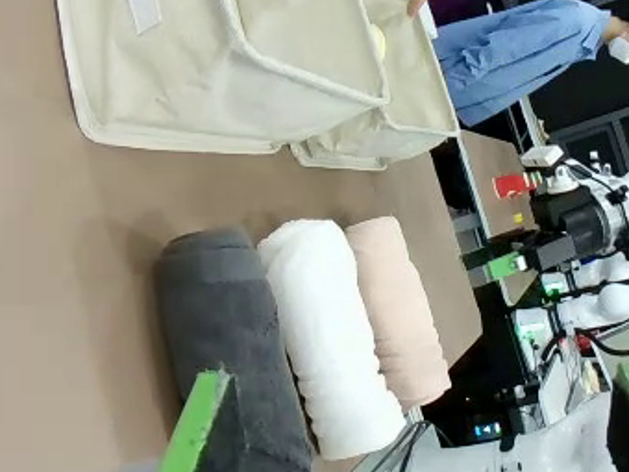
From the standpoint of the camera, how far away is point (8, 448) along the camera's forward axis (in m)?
0.319

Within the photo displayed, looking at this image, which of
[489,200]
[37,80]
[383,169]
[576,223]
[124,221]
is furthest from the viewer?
[489,200]

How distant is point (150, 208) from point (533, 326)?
5.872 feet

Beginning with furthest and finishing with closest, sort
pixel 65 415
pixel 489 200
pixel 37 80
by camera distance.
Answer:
pixel 489 200 → pixel 37 80 → pixel 65 415

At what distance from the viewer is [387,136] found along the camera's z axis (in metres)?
0.734

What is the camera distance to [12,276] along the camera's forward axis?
35.7 cm

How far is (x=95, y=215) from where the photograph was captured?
1.414 feet

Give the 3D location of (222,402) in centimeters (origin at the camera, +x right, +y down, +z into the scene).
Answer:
(-2.1, 3.7, 14.7)

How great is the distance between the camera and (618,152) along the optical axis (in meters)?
4.212

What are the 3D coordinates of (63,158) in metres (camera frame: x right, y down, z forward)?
(-0.165, -0.048, 0.418)

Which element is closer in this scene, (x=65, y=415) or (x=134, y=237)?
(x=65, y=415)

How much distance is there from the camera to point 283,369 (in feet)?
1.498

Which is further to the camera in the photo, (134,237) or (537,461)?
(537,461)

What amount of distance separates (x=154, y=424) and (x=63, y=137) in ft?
0.640

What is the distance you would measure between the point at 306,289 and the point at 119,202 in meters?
0.180

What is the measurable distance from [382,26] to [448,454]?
69.5 centimetres

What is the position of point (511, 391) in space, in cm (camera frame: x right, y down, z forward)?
(64.6, 52.8, 213.8)

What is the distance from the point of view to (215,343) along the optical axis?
1.382ft

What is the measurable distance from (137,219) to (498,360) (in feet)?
5.683

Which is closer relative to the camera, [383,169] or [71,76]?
[71,76]

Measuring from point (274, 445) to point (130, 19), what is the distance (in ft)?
0.947

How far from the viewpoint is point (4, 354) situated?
33.7cm

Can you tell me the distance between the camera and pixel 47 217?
1.288 feet
